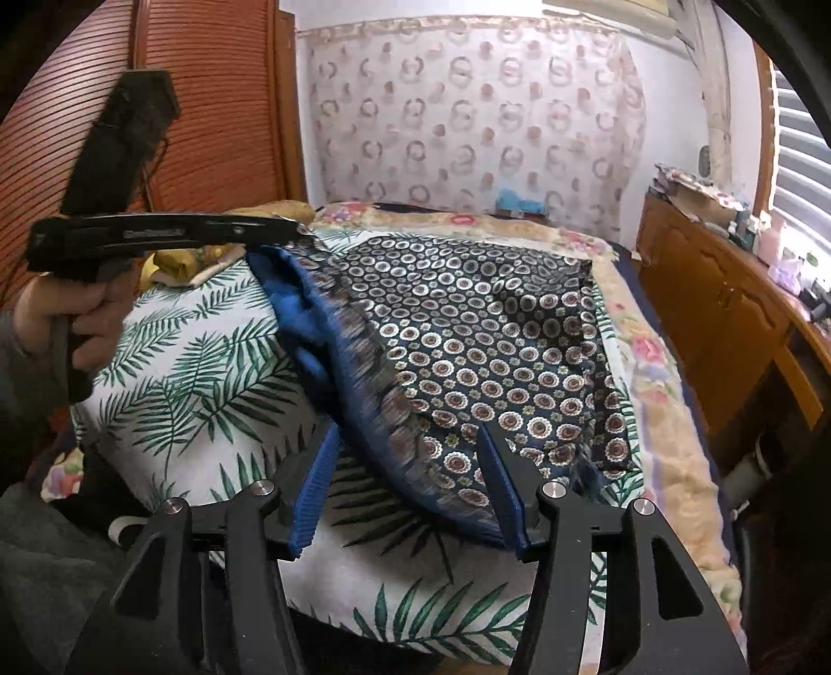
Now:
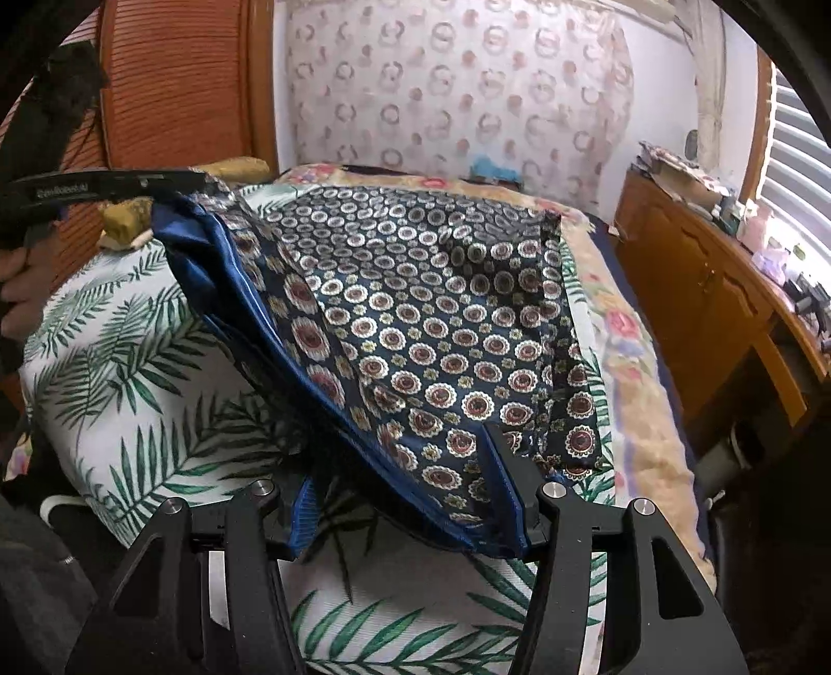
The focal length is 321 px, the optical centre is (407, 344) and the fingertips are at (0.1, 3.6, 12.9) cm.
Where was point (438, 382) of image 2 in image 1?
[507, 411]
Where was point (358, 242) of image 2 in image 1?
[423, 292]
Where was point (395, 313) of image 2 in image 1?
[467, 356]
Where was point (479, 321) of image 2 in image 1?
[533, 360]
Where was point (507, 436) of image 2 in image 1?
[562, 448]
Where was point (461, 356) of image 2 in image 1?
[522, 390]
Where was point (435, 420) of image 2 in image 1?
[508, 442]
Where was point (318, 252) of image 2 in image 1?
[389, 300]
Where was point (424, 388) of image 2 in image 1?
[497, 415]
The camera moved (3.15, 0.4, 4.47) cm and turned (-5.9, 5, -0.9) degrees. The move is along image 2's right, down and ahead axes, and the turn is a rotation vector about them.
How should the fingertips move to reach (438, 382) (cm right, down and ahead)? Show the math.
Same point in image 1: (507, 411)
Lens distortion: too large to triangulate
Depth ≈ 16.3 cm
Right of the camera = (x - centre x) × depth / focal length = (438 - 407) × 16.3 / 321 = 1.6 cm
Down from the camera = (y - centre y) × depth / focal length = (382 - 344) × 16.3 / 321 = 1.9 cm
Offset = (right, down, depth) - fingertips = (1.6, 1.9, 16.3) - (0.1, 3.6, 12.9) = (1.5, -1.7, 3.4) cm
Between the fingers? no
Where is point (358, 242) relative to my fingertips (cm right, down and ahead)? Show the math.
Same point in image 1: (423, 292)
Lens distortion: too large to triangulate
Depth ≈ 25.8 cm
Right of the camera ≈ -4.1 cm
Down from the camera ≈ -8.5 cm
Offset = (right, down, depth) - fingertips = (-4.1, -8.5, 25.8) - (0.1, 3.6, 12.9) = (-4.2, -12.1, 12.9) cm
Between the fingers? no
